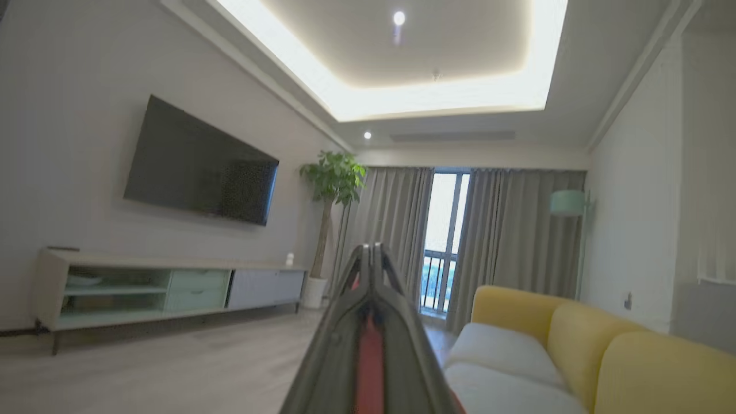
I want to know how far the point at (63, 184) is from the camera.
1.56 m
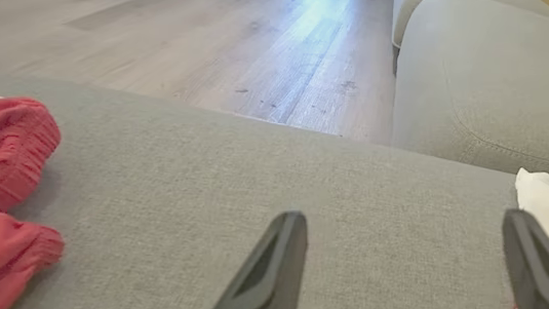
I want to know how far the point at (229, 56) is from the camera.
1.63 m
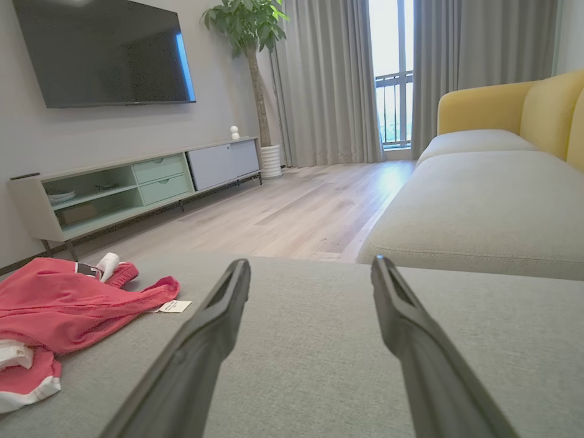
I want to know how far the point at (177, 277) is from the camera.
0.50 m
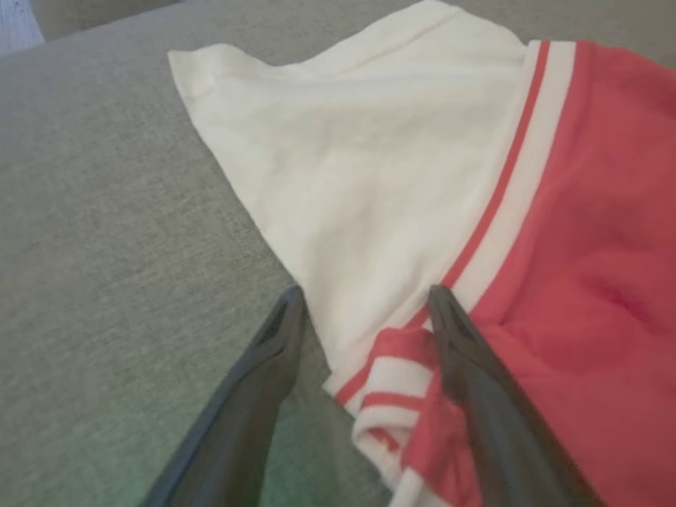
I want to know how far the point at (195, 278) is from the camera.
0.10 m
